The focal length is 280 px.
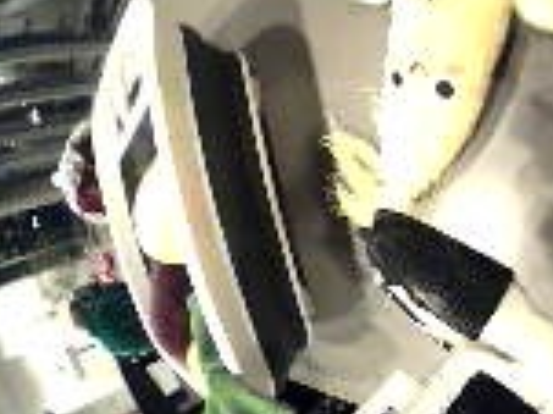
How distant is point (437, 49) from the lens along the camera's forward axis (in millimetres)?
96

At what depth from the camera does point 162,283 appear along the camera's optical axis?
28.7 cm

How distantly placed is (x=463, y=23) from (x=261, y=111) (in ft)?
0.706

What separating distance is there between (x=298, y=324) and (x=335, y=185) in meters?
0.133

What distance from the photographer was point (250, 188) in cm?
23.4

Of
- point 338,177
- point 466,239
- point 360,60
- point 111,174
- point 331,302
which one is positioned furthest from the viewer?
point 111,174

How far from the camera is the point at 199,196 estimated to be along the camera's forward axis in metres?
0.175

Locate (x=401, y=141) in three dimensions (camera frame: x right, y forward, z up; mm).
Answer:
(62, 129, 35)

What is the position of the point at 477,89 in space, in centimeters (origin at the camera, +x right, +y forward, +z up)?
(8.9, 9.9, 5.6)

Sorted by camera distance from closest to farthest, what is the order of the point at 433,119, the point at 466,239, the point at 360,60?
the point at 433,119 → the point at 466,239 → the point at 360,60

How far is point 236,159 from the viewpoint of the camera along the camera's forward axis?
0.225 meters

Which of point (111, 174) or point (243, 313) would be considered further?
point (111, 174)

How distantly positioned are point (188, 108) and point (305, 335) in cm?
21.8

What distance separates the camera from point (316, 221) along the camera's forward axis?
25.2cm

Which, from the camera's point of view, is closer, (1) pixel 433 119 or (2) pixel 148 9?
(1) pixel 433 119

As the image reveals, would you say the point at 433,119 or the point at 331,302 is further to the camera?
the point at 331,302

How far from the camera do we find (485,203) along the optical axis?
5.41 inches

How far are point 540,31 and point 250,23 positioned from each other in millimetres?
269

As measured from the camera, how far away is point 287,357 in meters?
0.224

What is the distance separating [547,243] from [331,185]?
0.167 m

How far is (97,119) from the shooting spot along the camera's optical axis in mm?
357

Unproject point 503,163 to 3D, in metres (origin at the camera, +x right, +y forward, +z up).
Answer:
(0.130, 0.125, 0.028)

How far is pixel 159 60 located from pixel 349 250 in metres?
0.200
